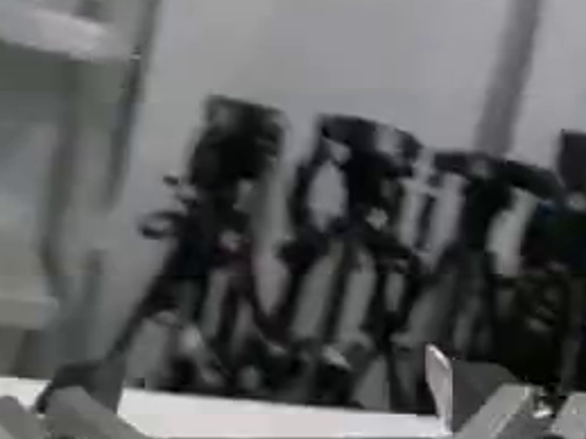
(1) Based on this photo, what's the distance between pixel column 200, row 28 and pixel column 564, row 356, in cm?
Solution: 101.1 centimetres
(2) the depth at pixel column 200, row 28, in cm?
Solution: 161.1 centimetres
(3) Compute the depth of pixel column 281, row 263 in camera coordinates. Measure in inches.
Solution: 50.7 inches
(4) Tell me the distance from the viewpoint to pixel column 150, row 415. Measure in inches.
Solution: 22.3 inches
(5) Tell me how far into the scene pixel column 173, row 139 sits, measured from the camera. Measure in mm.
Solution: 1611 millimetres
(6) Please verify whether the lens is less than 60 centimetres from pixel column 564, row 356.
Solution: No
